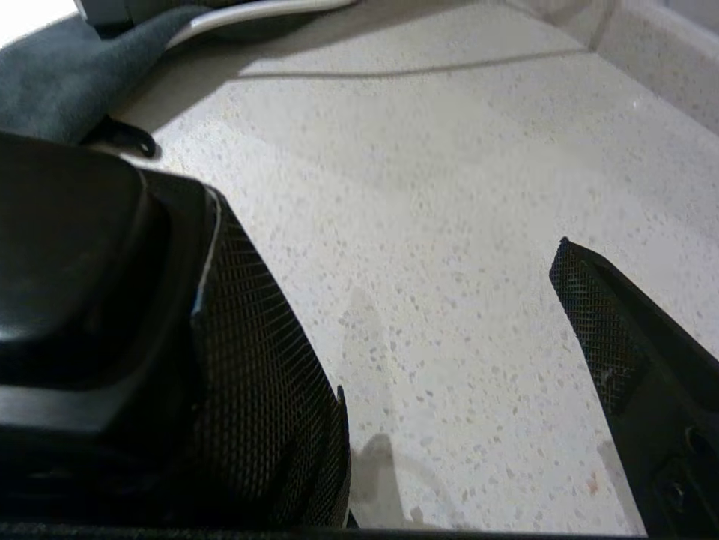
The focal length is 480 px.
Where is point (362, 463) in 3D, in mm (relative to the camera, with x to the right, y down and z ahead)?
(1, 85, 212)

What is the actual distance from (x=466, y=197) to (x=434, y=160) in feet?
0.117

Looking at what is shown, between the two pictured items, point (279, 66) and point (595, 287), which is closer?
point (595, 287)

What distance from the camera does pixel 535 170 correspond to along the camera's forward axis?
32.0 cm

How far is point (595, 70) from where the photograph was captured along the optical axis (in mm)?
382

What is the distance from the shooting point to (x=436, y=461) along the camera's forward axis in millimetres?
213

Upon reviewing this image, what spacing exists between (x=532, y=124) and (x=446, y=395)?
21.3cm

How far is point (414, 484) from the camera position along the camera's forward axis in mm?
207

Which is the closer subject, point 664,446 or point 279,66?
point 664,446

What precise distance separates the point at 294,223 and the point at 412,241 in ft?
0.227

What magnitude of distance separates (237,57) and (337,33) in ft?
0.280

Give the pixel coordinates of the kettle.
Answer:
[9, 248]

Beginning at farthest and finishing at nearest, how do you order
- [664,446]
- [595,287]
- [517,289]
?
[517,289], [595,287], [664,446]

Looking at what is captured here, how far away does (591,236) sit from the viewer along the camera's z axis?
0.290 m

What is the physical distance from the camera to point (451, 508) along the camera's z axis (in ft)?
0.664

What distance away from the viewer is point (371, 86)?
0.355 m

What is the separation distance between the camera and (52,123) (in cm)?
26.0

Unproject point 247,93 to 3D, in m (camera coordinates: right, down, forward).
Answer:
(-0.078, -0.124, 0.337)
